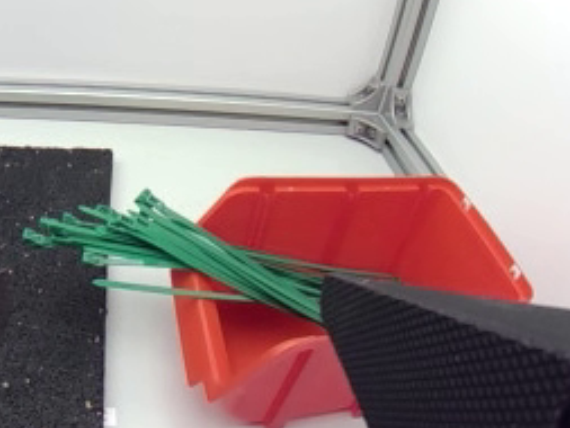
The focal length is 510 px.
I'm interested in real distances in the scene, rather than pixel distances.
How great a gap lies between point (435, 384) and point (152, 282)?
1.259 ft

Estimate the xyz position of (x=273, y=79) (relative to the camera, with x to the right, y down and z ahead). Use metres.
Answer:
(-0.012, -0.179, 0.674)

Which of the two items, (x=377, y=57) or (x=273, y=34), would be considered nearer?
(x=273, y=34)

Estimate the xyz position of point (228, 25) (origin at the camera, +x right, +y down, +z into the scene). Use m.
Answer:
(-0.066, -0.235, 0.609)

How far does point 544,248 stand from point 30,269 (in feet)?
1.535

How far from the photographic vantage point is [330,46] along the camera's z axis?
66.1cm

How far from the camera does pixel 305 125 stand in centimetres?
68.6

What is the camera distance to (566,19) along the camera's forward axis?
1.326ft

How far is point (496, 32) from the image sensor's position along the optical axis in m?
0.504

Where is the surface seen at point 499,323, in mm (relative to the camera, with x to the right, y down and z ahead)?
(29, 15, 64)

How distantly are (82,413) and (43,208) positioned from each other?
217mm

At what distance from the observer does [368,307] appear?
0.093m

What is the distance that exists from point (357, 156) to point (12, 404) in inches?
20.12

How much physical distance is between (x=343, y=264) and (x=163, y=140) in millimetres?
279

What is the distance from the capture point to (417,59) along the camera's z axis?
655 mm

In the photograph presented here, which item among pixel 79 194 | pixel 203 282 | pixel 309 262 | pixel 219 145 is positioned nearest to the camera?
pixel 203 282

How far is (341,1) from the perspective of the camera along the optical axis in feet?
2.043

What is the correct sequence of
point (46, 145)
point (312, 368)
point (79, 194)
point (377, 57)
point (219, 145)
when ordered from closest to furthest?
point (312, 368) → point (79, 194) → point (46, 145) → point (219, 145) → point (377, 57)

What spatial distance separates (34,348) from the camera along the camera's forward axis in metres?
0.337

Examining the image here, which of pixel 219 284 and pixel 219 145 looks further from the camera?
pixel 219 145

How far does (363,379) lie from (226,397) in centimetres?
22.0

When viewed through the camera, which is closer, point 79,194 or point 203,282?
point 203,282

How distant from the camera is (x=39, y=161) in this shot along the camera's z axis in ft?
1.624
